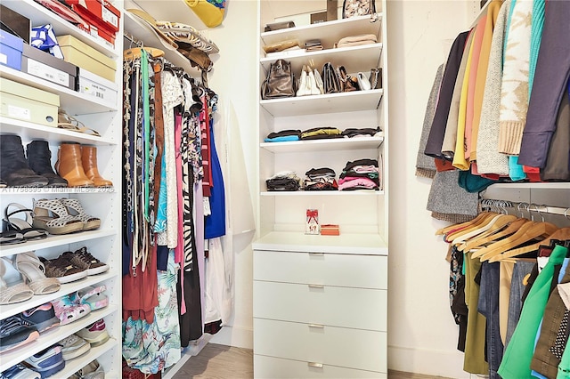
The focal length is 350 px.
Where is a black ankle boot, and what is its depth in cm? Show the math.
Position in the image: (43, 163)
Endpoints: (30, 142), (58, 186)
Size in the image = √((58 − 30)² + (186 − 142)²) = 52 px
Real size ≈ 21.0 cm
Distance from the camera = focal length × real size ÷ size in the image = 350 × 21.0 ÷ 52 = 141.3 cm
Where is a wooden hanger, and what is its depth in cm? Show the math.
Position in the image: (518, 238)
Endpoints: (481, 255), (551, 223)
Size in the image = √((551 − 481)² + (255 − 223)²) = 77 px
Real size ≈ 29.9 cm
Distance from the camera = focal length × real size ÷ size in the image = 350 × 29.9 ÷ 77 = 135.9 cm
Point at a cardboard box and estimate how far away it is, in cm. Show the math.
Position in the image: (86, 57)
Endpoints: (57, 39), (114, 74)
Size in the image = √((114 − 57)² + (74 − 39)²) = 67 px
Real size ≈ 27.7 cm
Distance from the camera = focal length × real size ÷ size in the image = 350 × 27.7 ÷ 67 = 144.7 cm
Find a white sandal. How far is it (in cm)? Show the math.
Position in the image: (35, 274)
Endpoints: (17, 254), (52, 292)
Size in the image = √((52 − 17)² + (292 − 254)²) = 52 px
Real size ≈ 19.9 cm
Distance from the camera = focal length × real size ÷ size in the image = 350 × 19.9 ÷ 52 = 133.9 cm
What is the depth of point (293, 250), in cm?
186.4
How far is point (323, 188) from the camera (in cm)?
201.6
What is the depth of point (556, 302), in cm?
101.4
